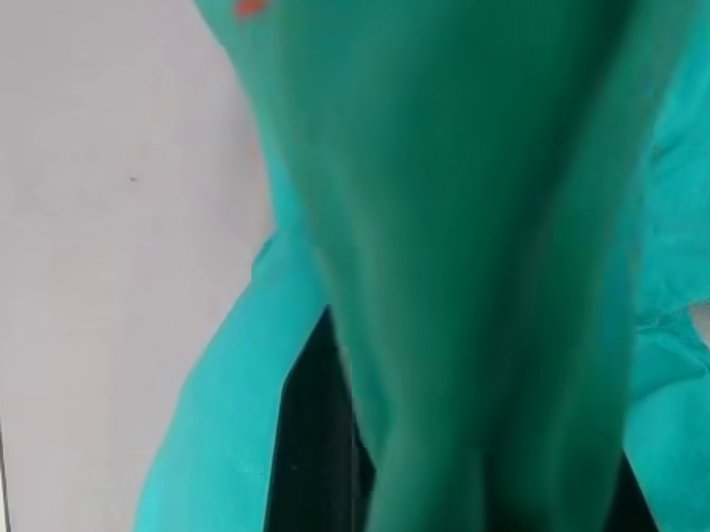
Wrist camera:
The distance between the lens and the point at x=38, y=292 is 10.3 in.
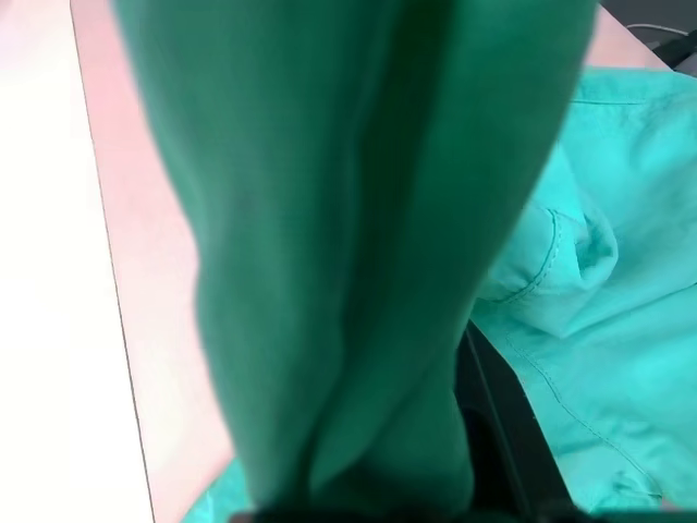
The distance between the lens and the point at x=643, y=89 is 8.5 in.
